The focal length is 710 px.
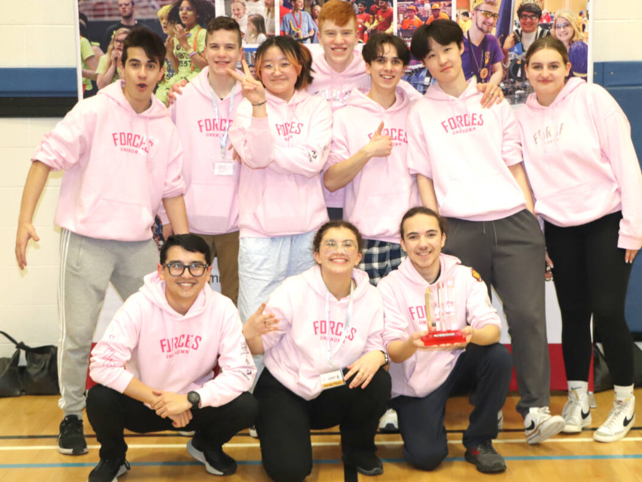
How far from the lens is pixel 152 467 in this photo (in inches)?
129

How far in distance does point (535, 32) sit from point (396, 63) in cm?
114

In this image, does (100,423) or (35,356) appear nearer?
(100,423)

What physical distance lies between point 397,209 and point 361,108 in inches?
22.1

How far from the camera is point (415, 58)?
11.8ft

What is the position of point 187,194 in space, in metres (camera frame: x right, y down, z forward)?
(-0.70, -0.24, 3.72)

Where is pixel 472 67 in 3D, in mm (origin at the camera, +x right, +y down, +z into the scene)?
(885, -1009, 4161)

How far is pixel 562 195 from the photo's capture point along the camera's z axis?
3.52 m

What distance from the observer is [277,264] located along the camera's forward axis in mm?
3473

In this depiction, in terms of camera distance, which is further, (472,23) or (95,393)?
(472,23)

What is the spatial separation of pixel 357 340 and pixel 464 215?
0.81 meters

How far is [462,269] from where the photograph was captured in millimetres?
3330

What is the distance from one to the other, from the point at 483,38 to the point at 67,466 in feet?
10.5

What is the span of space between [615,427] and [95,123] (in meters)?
2.94

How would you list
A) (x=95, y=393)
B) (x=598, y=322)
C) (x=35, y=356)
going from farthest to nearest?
(x=35, y=356) > (x=598, y=322) > (x=95, y=393)

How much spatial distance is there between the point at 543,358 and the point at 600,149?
106 cm

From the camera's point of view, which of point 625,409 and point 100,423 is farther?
point 625,409

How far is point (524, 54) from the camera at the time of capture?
4153 millimetres

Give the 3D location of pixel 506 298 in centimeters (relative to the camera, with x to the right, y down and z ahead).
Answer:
(91, 28, 348)

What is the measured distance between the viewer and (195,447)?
3320mm

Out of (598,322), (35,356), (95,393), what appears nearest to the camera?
(95,393)

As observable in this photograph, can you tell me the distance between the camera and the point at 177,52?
4.16 meters

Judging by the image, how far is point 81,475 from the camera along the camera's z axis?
319 centimetres
